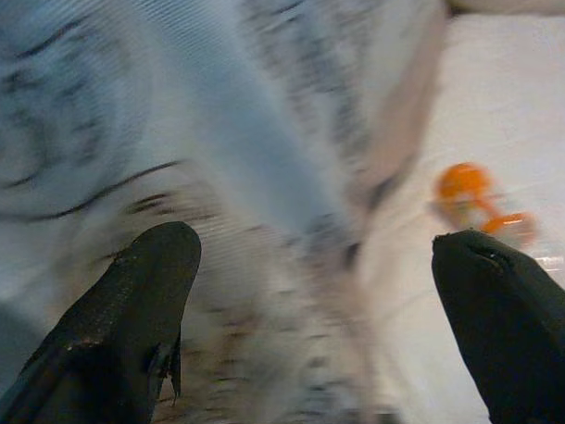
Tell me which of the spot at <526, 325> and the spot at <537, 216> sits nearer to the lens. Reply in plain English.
It's the spot at <526, 325>.

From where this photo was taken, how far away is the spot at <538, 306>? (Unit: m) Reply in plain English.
Around 0.066 metres.

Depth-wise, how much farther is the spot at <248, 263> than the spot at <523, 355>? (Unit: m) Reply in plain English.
Looks like 0.101 metres.

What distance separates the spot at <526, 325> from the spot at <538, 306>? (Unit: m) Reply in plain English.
Straight line: 0.004 metres.

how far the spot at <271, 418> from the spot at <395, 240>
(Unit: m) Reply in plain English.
It comes to 0.263 metres.

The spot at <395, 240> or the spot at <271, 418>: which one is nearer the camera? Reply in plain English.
That's the spot at <271, 418>.

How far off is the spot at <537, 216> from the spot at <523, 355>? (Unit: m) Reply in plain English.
roughly 0.401 metres

